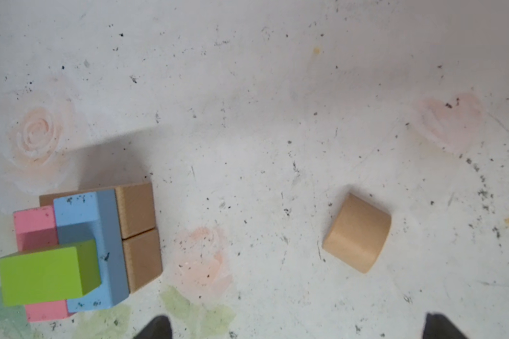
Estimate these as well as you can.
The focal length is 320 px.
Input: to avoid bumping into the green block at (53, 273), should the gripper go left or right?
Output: right
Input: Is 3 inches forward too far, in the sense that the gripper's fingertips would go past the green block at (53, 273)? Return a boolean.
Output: true
